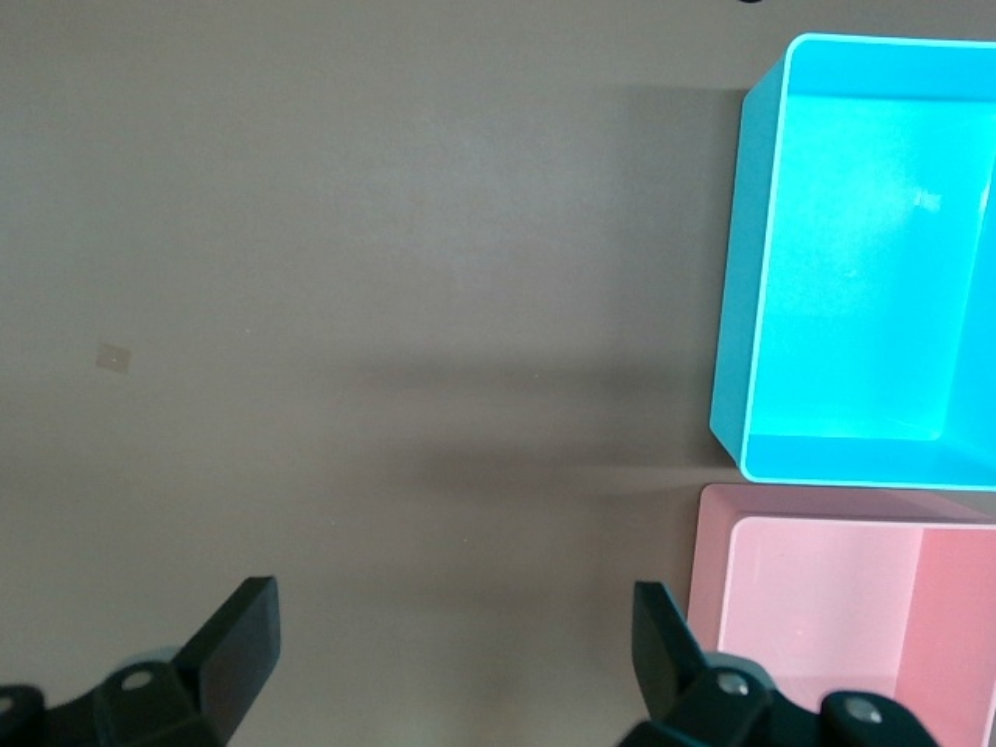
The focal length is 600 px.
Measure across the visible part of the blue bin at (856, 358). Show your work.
True span: about 32.2 cm
Edge pixels: (852, 484), (867, 37)
Apparent span = sqrt((867 - 852)^2 + (484 - 37)^2) = 447 px
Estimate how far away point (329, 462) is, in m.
0.565
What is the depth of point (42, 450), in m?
0.564
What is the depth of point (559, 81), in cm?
50.2
